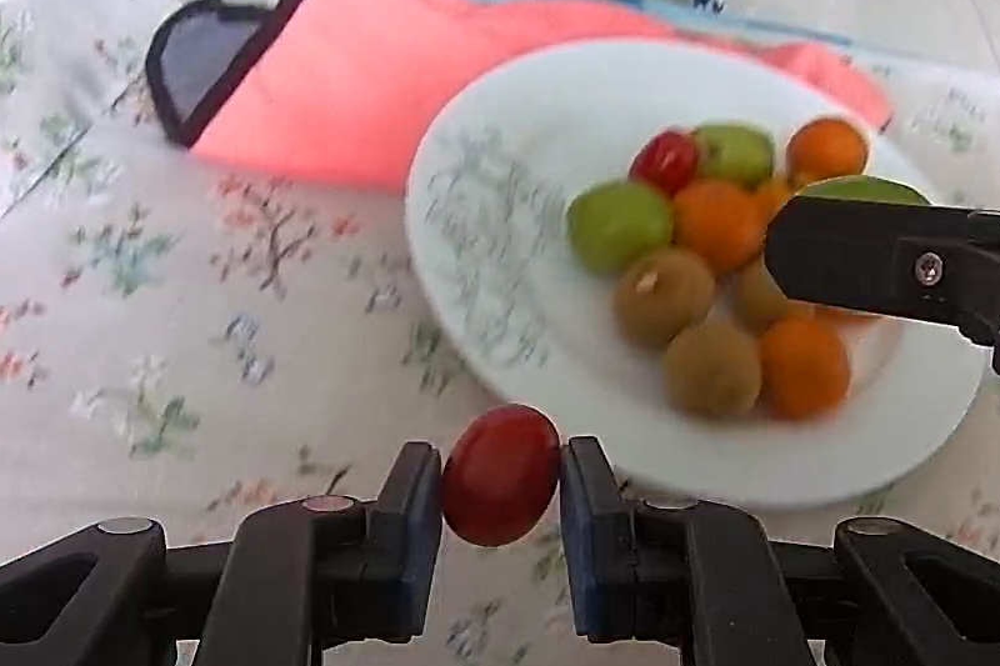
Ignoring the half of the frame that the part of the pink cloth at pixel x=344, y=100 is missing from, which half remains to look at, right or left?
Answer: left
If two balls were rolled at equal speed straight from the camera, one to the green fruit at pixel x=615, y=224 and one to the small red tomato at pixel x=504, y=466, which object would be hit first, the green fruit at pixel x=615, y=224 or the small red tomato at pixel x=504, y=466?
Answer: the small red tomato
